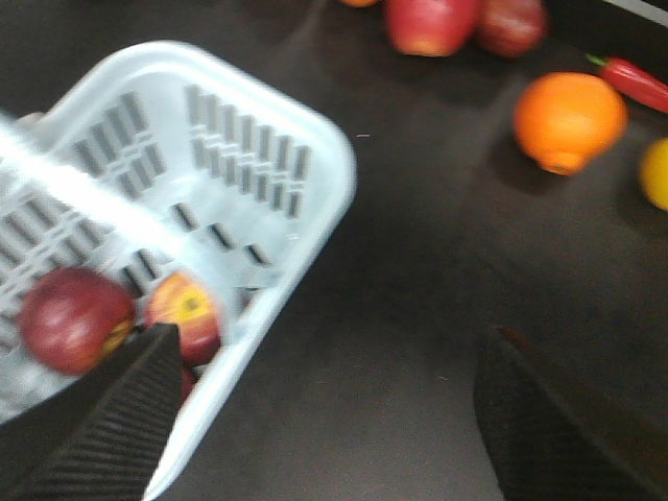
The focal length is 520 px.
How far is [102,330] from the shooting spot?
0.373m

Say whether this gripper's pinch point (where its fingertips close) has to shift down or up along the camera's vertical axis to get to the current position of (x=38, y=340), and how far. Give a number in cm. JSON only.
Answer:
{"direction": "down", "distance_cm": 4.3}

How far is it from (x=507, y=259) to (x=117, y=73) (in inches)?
14.84

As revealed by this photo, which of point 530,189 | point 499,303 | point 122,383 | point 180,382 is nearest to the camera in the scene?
point 122,383

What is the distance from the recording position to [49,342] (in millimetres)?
356

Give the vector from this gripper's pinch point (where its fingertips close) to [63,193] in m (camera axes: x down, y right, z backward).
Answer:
(-0.047, -0.117, -0.101)

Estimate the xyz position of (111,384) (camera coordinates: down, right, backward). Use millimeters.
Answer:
(25, -38, -87)

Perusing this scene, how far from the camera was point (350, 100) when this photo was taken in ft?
1.857

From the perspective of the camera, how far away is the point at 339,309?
466mm

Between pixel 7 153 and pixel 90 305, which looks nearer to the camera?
pixel 7 153

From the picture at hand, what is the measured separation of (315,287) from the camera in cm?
47.1

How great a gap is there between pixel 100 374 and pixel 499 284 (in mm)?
449

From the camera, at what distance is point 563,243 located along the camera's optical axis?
522 millimetres

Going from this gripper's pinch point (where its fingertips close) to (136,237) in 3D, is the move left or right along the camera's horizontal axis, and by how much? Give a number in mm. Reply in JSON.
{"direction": "left", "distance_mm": 83}

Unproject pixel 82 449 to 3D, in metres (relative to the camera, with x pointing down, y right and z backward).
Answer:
(0.030, -0.036, -0.073)

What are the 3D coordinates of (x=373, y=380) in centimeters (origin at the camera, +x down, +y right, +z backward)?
(12.5, 3.0, -44.3)

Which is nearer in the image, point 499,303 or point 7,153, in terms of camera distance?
point 7,153

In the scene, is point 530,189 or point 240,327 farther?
point 530,189

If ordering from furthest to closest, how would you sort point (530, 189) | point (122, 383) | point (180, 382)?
1. point (530, 189)
2. point (180, 382)
3. point (122, 383)

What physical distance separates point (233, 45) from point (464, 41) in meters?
0.256

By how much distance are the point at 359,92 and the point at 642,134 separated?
322mm

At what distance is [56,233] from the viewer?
0.388 m

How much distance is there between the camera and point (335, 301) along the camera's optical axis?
46.8 centimetres

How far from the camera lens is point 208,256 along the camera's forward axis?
226mm

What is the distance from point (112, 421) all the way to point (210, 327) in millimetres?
302

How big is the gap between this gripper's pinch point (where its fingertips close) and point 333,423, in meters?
0.329

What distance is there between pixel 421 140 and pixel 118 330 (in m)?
0.349
